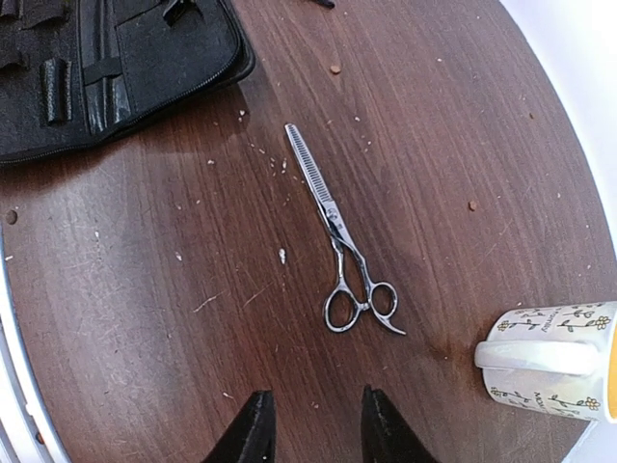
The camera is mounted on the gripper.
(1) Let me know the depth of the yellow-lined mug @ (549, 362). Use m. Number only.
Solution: 0.141
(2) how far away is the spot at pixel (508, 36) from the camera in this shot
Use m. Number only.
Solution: 0.394
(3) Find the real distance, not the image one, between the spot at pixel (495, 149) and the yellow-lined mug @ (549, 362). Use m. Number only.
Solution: 0.232
